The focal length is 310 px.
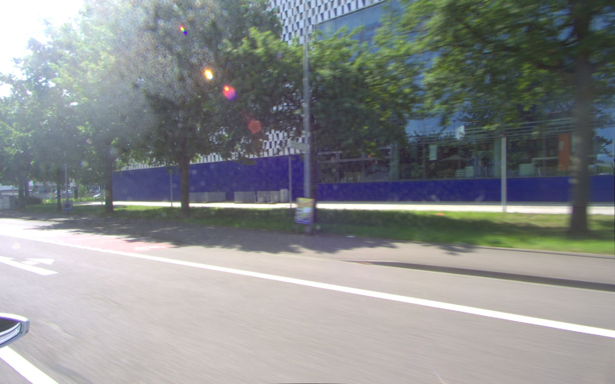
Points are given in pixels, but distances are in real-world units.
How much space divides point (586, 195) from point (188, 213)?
1993cm

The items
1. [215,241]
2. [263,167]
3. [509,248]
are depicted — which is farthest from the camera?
[263,167]

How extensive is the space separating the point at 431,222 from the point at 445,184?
12274 mm

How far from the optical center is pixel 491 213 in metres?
16.1

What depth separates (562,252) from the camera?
735 cm

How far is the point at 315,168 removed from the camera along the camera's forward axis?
50.1 ft

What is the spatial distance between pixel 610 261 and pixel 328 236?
22.6ft

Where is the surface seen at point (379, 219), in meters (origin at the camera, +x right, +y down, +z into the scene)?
(3.74, 1.07, 16.57)

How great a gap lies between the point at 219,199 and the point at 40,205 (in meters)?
23.3

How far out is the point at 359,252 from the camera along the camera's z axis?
26.7ft

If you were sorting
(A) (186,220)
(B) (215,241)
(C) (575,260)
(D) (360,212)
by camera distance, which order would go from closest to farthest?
(C) (575,260)
(B) (215,241)
(A) (186,220)
(D) (360,212)

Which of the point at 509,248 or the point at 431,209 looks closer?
the point at 509,248

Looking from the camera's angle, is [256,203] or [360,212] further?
[256,203]

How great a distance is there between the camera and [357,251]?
26.9ft

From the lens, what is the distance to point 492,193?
23422 millimetres

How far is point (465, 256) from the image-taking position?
723 cm

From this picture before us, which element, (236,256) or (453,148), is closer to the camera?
(236,256)

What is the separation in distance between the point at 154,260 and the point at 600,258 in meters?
10.0

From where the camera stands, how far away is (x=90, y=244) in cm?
1061

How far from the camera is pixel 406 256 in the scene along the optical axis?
738cm

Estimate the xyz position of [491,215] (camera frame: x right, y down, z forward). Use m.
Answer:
(9.37, 0.85, 16.02)

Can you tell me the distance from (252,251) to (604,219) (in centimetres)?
1489

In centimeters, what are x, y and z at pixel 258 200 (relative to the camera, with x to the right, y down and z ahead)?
(-569, 33, 3584)
